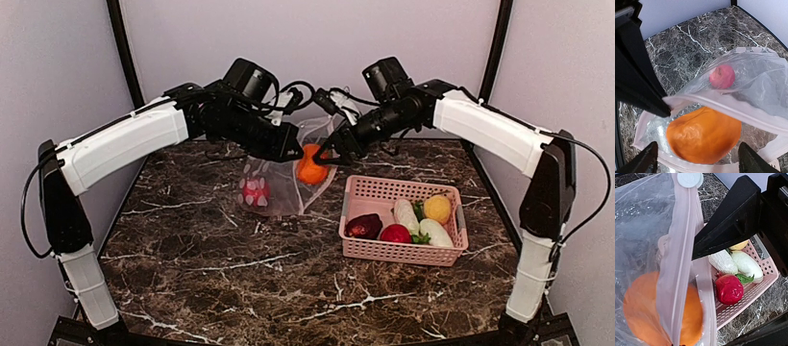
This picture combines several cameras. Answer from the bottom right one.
Camera-to-pixel (690, 227) range? Measure in millimeters. Digits only. -> 95
farther from camera: pixel (628, 213) than pixel (771, 209)? -> Yep.
I'd like the distance from the camera to pixel (636, 225). Measure in millimeters. Digits only. -> 334
Could you estimate how far pixel (721, 315) is from the camera? Measure in millimeters. Digits only. -> 346
Determine whether pixel (730, 196) is located at a distance greater than 50 millimeters from the camera. -> Yep.
